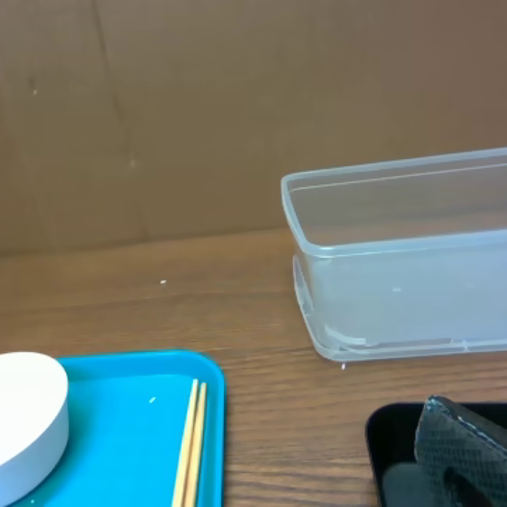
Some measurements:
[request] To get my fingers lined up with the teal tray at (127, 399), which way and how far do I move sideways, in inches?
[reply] left: 2.2
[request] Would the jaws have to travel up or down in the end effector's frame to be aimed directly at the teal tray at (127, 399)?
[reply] down
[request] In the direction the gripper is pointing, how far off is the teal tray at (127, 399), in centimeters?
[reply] 21.0
